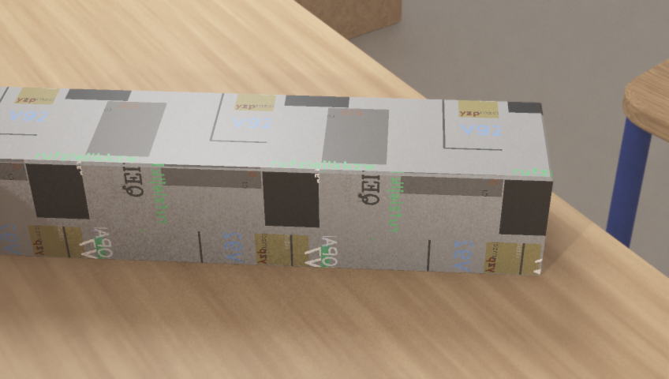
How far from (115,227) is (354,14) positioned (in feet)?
5.873

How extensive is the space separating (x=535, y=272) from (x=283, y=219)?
0.076 m

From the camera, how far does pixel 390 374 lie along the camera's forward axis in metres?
0.298

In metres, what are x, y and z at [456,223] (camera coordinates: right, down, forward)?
(0.035, 0.010, 0.319)

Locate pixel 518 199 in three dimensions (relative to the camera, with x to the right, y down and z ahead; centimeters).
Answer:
(5.2, 0.3, 31.2)

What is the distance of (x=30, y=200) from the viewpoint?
324 millimetres

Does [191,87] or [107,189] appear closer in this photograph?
[107,189]

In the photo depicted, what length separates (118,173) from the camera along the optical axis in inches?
12.43

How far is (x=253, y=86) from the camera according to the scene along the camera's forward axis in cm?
41.5

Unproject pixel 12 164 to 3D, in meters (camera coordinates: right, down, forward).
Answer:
(-0.092, -0.007, 0.316)

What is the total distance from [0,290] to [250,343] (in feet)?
0.256

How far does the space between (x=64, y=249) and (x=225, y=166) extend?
2.38 inches

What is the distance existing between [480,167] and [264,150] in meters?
0.062

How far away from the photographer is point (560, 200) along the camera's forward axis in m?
0.359

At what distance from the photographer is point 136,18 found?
1.503 feet

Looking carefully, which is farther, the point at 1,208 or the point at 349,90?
the point at 349,90

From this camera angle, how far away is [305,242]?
1.072 feet

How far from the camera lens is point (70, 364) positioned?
0.302m

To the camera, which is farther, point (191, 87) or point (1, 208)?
point (191, 87)

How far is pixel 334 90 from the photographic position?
41.3 cm

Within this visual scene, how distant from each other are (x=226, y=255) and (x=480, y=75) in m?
1.714
